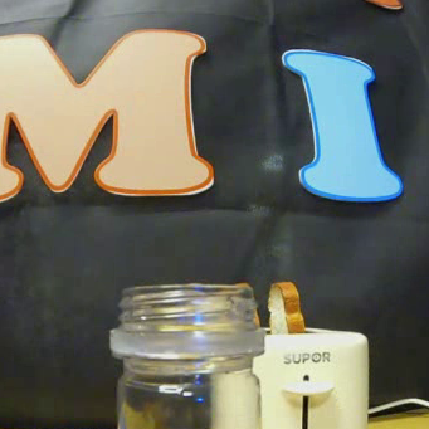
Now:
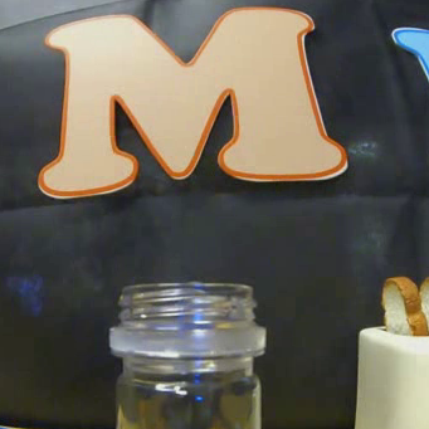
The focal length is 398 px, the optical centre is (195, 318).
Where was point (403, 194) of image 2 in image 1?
[265, 208]
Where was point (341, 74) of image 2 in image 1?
[222, 96]
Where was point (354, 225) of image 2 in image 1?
[215, 236]
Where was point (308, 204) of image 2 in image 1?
[174, 216]
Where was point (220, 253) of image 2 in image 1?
[84, 261]
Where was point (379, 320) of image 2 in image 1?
hidden
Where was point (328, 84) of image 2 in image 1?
[208, 105]
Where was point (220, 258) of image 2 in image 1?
[90, 265]
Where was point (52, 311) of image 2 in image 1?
out of view
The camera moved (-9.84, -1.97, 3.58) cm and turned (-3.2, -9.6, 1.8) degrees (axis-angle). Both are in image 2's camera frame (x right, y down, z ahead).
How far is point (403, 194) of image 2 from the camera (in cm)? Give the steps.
Match in image 1: (265, 208)
Lens distortion: too large to triangulate
Depth ≈ 47.0 cm
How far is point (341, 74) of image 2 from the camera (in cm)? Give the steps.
Match in image 1: (222, 96)
Lens distortion: too large to triangulate
Depth ≈ 45.7 cm
